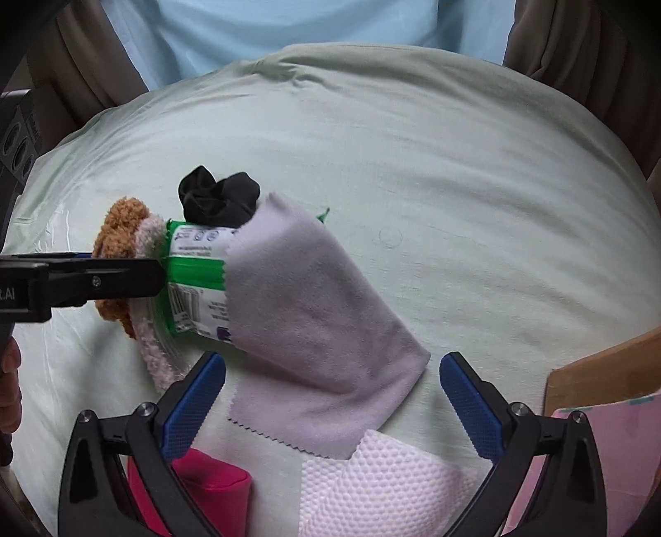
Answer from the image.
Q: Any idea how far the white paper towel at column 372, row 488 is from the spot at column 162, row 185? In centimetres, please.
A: Looks like 31.0cm.
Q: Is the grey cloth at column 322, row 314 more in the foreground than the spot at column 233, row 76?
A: Yes
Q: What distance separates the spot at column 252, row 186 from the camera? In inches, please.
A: Its depth is about 6.6in.
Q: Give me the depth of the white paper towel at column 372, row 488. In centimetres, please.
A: Somewhere near 9.3cm.
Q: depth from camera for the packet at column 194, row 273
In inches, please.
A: The camera is 4.6in from the packet at column 194, row 273.
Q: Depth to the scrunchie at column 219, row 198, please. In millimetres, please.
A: Looks like 147mm.
